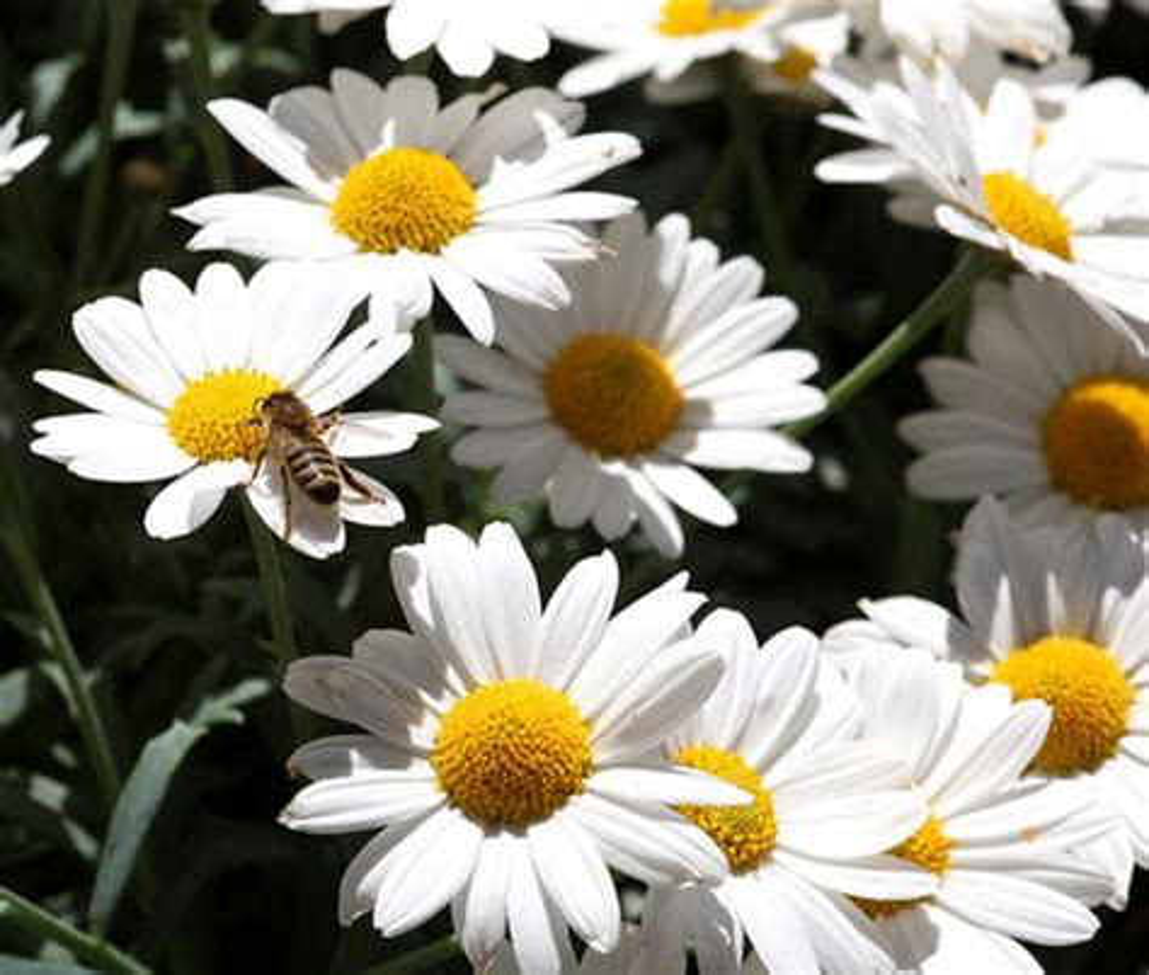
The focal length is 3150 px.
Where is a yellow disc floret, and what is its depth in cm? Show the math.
Position in the image: (512, 753)
Endpoints: (432, 767), (590, 736)
Size in pixels = √((590 − 432)² + (767 − 736)²) = 161 px
True size ≈ 1.5 cm
Depth = focal length × true size ÷ size in pixels = 3150 × 1.5 ÷ 161 = 29.3 cm
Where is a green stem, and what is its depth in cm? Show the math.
Position in the image: (277, 609)
Endpoints: (246, 498), (304, 740)
Size in pixels = √((304 − 246)² + (740 − 498)²) = 249 px
True size ≈ 2.5 cm
Depth = focal length × true size ÷ size in pixels = 3150 × 2.5 ÷ 249 = 31.6 cm
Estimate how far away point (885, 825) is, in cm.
30.7
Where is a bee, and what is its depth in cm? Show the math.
Position in the image: (301, 452)
Endpoints: (265, 396), (335, 503)
Size in pixels = √((335 − 265)² + (503 − 396)²) = 128 px
True size ≈ 1.2 cm
Depth = focal length × true size ÷ size in pixels = 3150 × 1.2 ÷ 128 = 29.5 cm
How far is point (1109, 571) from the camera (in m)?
0.348
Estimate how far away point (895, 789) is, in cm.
31.4
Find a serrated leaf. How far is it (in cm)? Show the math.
Position in the image: (156, 791)
Endpoints: (88, 920), (248, 680)
Size in pixels = √((248 − 88)² + (920 − 680)²) = 288 px
True size ≈ 3.0 cm
Depth = focal length × true size ÷ size in pixels = 3150 × 3.0 ÷ 288 = 32.8 cm
